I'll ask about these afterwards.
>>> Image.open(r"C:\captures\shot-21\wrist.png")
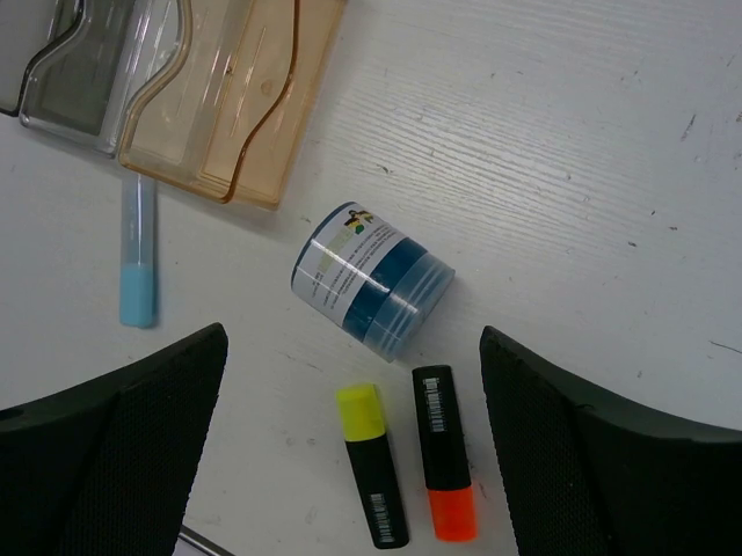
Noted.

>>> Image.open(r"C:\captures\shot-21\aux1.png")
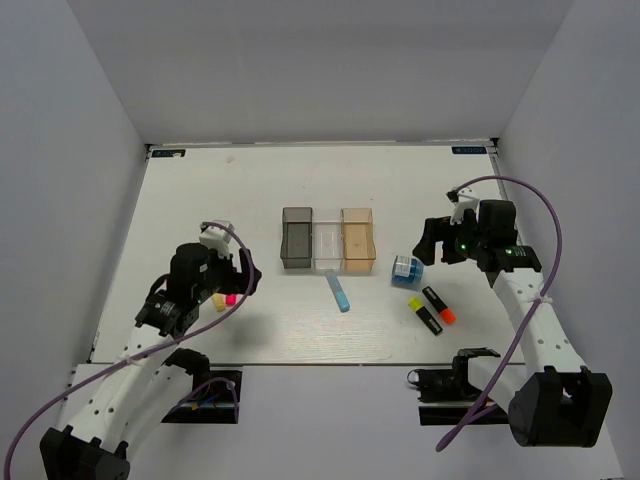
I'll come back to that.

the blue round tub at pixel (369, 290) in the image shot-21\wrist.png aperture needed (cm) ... 7.2
